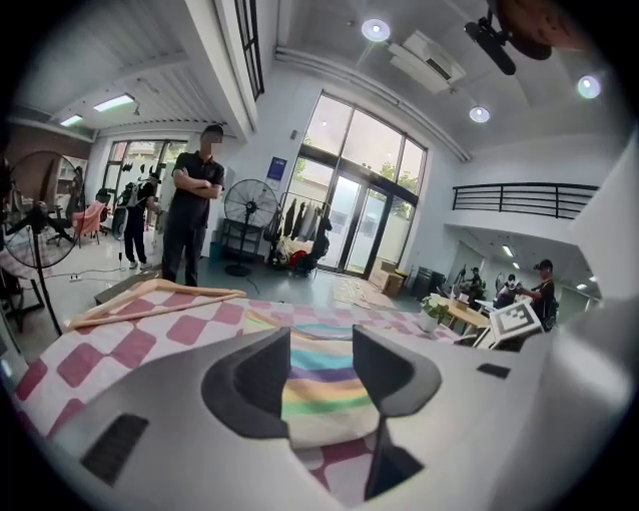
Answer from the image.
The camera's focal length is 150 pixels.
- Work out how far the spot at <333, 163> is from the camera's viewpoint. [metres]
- 3.175 m.
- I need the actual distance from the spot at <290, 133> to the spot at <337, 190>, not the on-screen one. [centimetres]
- 163.0 cm.
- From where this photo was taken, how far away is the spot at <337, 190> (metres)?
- 3.406 m.
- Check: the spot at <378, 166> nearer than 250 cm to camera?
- No.
